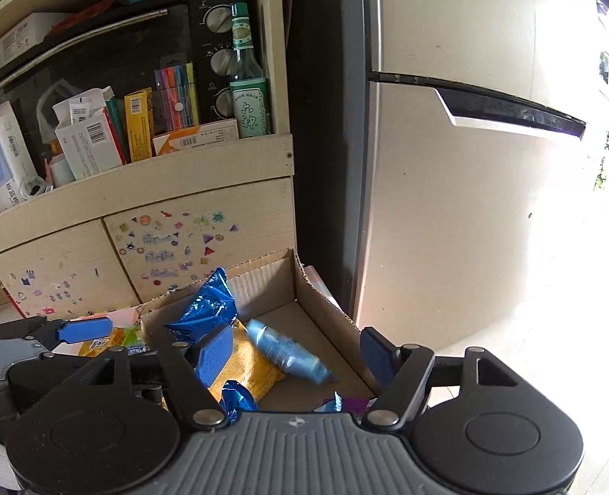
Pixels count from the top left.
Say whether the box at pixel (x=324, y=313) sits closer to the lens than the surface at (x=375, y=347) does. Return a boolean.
False
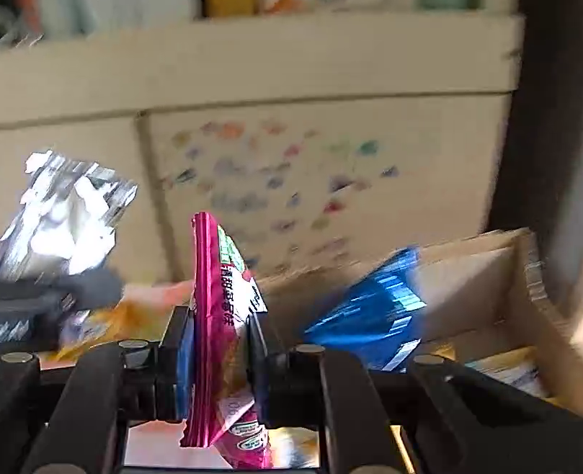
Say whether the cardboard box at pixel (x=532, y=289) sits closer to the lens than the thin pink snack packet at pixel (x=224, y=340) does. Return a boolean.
False
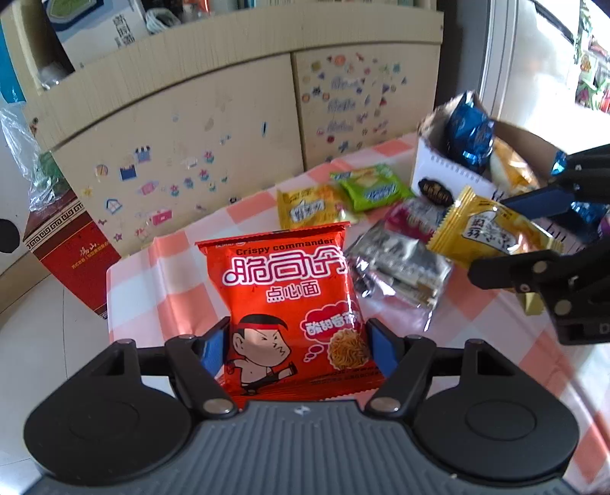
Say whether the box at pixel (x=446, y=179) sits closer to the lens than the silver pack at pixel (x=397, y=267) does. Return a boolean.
False
